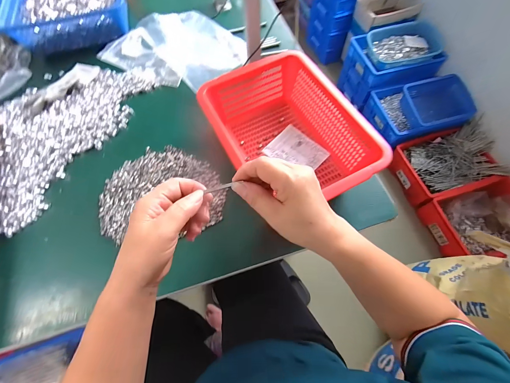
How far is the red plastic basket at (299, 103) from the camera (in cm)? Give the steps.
Opposite edges: (234, 69), (346, 190)
Actual size ~ 31.1 cm
Size in the image = sqrt((346 - 234)**2 + (190 - 69)**2) = 165 px
Focal length ~ 240 px
Distance = focal length * actual size / size in the image = 240 * 31.1 / 165 = 45.2 cm
